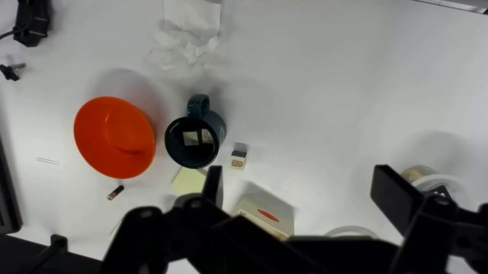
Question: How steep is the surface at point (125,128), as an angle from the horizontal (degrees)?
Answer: 1°

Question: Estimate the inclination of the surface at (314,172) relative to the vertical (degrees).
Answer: 90°

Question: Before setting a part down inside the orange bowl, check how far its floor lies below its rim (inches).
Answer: 2.1 in

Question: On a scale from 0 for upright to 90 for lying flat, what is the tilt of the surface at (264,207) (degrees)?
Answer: 5°

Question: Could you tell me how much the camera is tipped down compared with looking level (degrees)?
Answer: 69°

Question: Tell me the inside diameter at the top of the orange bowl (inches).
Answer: 6.3 in

